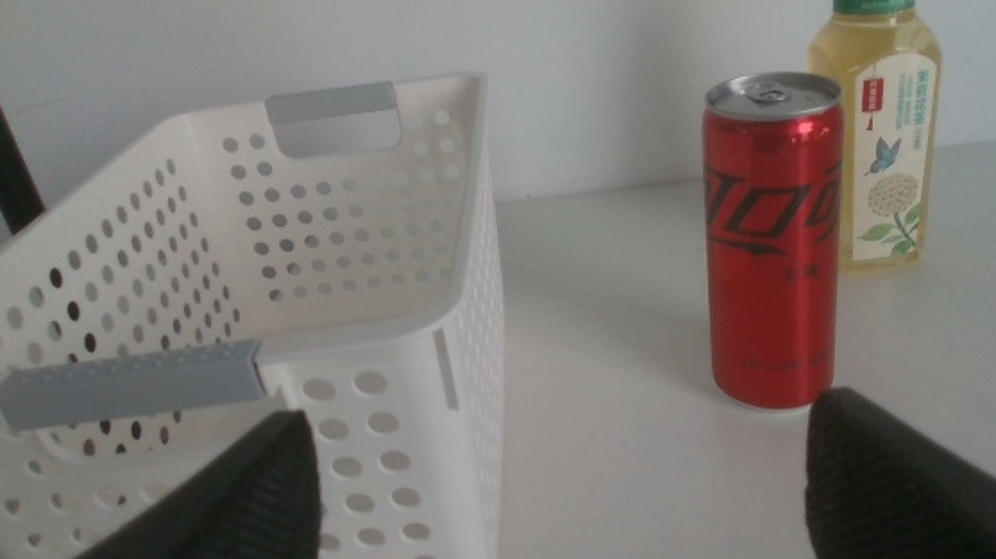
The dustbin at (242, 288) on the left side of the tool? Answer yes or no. Yes.
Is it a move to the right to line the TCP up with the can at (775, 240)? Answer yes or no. Yes.
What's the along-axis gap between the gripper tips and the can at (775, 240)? 20.0 centimetres.
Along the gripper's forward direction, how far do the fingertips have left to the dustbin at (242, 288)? 35.1 centimetres.
